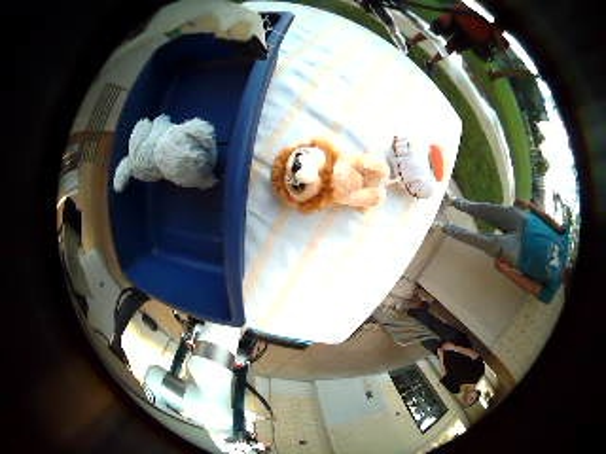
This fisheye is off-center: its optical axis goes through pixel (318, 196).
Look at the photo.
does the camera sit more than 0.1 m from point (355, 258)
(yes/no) yes
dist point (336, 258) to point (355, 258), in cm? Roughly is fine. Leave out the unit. 4
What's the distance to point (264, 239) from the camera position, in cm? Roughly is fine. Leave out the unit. 21
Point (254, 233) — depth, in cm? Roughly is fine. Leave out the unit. 20
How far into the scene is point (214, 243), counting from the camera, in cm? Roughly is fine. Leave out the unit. 19
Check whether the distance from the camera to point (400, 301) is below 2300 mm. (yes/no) yes
